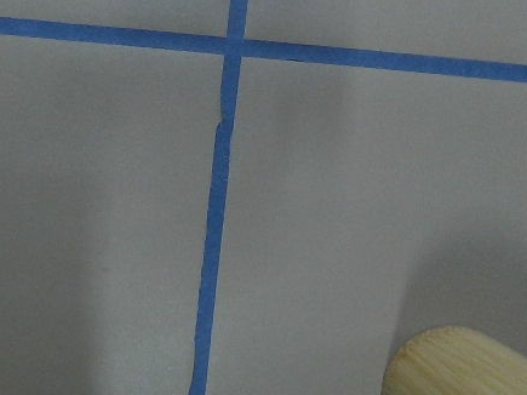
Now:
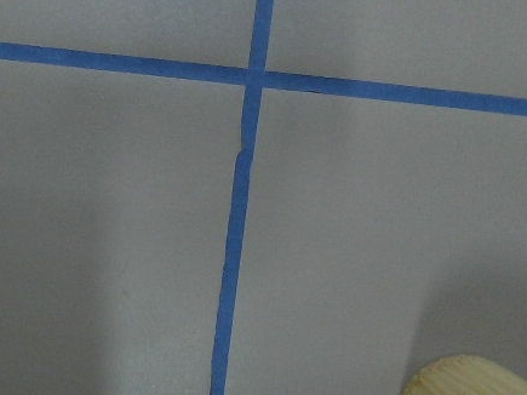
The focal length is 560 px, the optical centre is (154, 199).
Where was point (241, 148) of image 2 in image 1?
[221, 119]
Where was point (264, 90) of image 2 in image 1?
[243, 59]
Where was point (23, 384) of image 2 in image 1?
[4, 365]
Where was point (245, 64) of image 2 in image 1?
[223, 33]
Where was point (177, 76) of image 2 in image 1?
[154, 47]
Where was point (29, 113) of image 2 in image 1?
[3, 87]
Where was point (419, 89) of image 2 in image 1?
[403, 55]
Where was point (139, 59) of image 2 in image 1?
[115, 30]
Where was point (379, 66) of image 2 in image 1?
[362, 32]
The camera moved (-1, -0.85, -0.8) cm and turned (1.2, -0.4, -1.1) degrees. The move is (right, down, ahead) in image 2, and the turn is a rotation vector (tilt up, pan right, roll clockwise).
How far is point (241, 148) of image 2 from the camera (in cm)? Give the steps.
In image 1: (221, 119)
Lens distortion: small
Corrected for the turn = (221, 119) rotated by (-1.2, 0.4, 1.1) degrees = (226, 132)
Shift in y = 132 − 148 = -16 px
Pixels from centre = 132 − 199 = -67 px
Depth = (focal length × move down − pixels from centre × move ahead) / shift = (560 × (-0.85) − (-67) × (-0.8)) / (-16) = (-476 − 53.6) / (-16) = -529.6 / (-16) = 33.1 cm
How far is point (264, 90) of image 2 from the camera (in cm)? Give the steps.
In image 1: (243, 59)
Lens distortion: small
Corrected for the turn = (243, 59) rotated by (-1.2, 0.4, 1.1) degrees = (249, 73)
Shift in y = 73 − 90 = -17 px
Pixels from centre = 73 − 199 = -126 px
Depth = (focal length × move down − pixels from centre × move ahead) / shift = (560 × (-0.85) − (-126) × (-0.8)) / (-17) = (-476 − 100.8) / (-17) = -576.8 / (-17) = 33.9 cm
